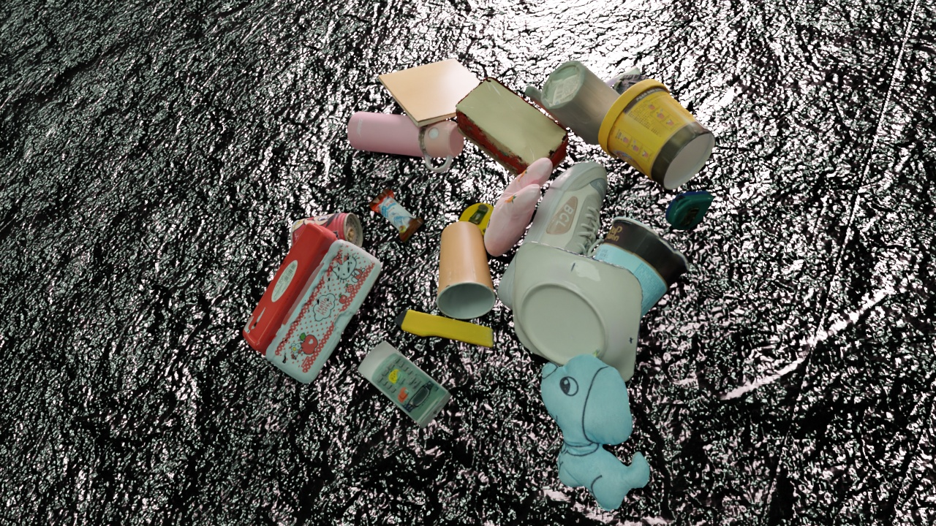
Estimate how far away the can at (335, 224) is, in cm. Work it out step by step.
Edges: (290, 229), (362, 230)
Actual size across the line of sight ≈ 11.1 cm
Size in the image = √((362 - 290)² + (230 - 229)²) = 72 px
Focal length ≈ 670 px
Distance from the camera = focal length × actual size / size in the image = 670 × 11.1 / 72 = 103.3 cm
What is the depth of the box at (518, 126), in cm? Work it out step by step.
Edges: (465, 96), (558, 164)
Actual size across the line of sight ≈ 17.1 cm
Size in the image = √((558 - 465)² + (164 - 96)²) = 115 px
Distance from the camera = focal length × actual size / size in the image = 670 × 17.1 / 115 = 99.6 cm
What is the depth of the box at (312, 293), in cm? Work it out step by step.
Edges: (346, 241), (275, 366)
Actual size across the line of sight ≈ 20.4 cm
Size in the image = √((346 - 275)² + (366 - 241)²) = 144 px
Distance from the camera = focal length × actual size / size in the image = 670 × 20.4 / 144 = 94.9 cm
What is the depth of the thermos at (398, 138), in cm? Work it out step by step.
Edges: (347, 135), (462, 149)
Actual size across the line of sight ≈ 19.3 cm
Size in the image = √((462 - 347)² + (149 - 135)²) = 116 px
Distance from the camera = focal length × actual size / size in the image = 670 × 19.3 / 116 = 111.5 cm
